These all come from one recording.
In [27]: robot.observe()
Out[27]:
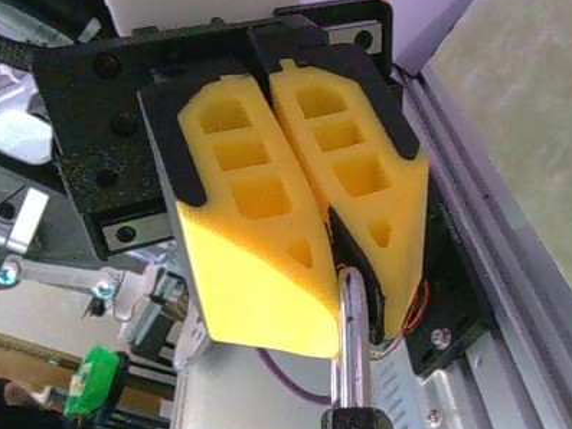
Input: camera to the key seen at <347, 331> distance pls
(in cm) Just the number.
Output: 9.5
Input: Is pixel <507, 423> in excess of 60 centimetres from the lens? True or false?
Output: false
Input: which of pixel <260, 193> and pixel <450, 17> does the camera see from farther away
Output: pixel <450, 17>
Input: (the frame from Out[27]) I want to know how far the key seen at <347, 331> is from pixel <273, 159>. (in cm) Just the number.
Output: 4.0
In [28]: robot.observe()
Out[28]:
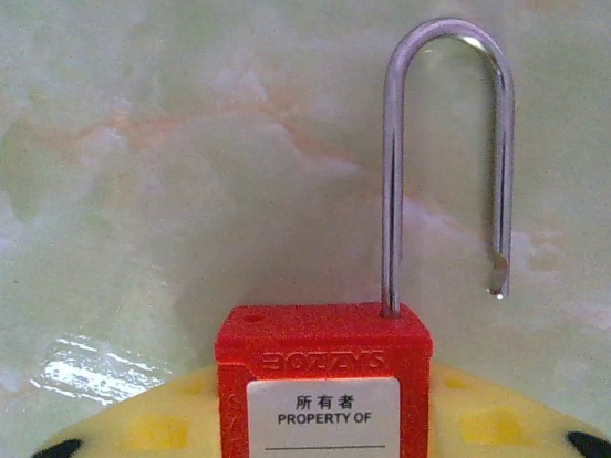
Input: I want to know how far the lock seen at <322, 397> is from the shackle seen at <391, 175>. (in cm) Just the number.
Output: 4.7
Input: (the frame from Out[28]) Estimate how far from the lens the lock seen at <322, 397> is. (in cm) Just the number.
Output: 7.5
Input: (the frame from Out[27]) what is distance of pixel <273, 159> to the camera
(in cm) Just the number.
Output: 11.6
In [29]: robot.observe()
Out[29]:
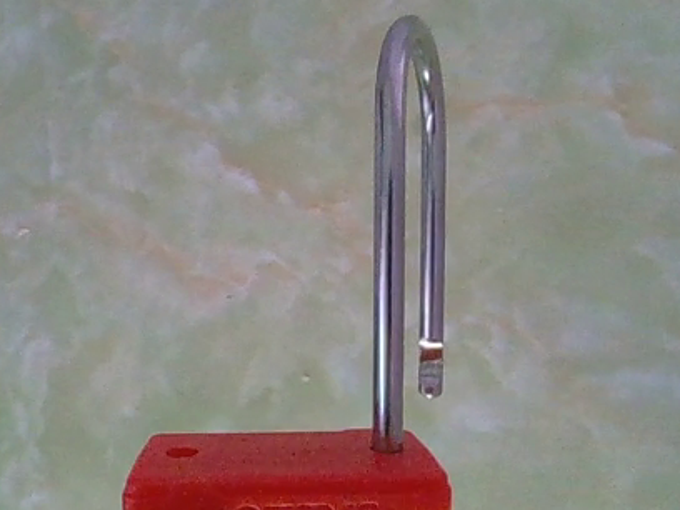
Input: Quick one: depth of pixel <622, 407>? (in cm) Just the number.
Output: 18.3
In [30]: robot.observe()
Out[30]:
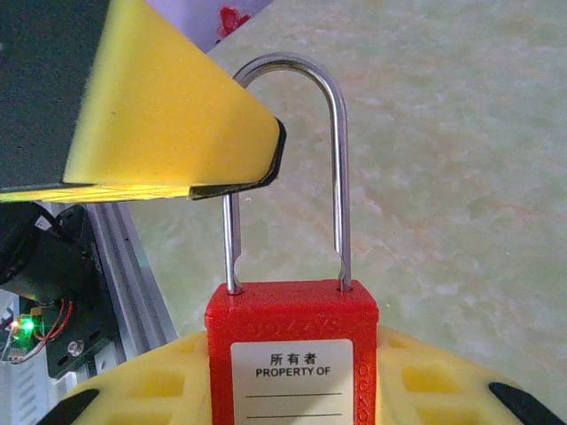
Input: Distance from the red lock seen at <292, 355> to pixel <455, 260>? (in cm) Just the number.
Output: 19.3
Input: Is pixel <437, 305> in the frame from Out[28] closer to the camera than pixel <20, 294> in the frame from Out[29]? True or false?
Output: true
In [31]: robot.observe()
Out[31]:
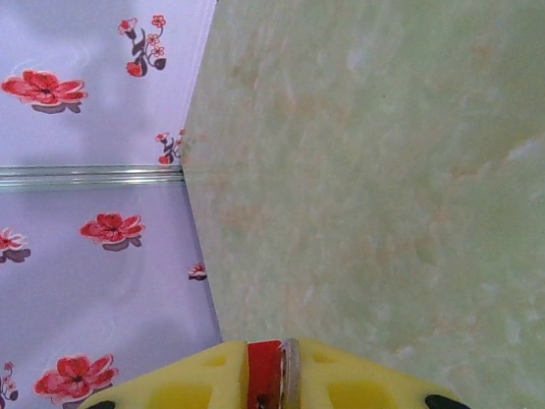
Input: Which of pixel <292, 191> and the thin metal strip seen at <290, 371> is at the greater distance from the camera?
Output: pixel <292, 191>
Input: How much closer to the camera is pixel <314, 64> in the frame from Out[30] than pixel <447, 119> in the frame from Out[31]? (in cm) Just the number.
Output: 14.7
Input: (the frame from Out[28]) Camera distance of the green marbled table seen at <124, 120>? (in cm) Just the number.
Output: 9.0
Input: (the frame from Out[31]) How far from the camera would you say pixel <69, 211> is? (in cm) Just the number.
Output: 73.1
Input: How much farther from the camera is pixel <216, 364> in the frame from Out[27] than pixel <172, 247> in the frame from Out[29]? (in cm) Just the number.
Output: 52.5
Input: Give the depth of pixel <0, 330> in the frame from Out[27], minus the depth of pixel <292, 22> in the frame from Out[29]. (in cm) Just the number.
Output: 317.2
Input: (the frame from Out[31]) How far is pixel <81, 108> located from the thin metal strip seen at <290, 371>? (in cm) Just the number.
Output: 68.8
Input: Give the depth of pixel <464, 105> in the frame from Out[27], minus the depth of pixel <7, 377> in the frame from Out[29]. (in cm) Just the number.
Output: 19.4
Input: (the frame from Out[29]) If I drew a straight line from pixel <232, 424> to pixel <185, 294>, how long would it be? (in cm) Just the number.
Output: 5.5
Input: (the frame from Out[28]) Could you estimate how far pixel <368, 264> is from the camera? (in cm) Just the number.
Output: 9.5
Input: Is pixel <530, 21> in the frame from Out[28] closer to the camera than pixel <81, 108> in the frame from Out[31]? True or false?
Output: true
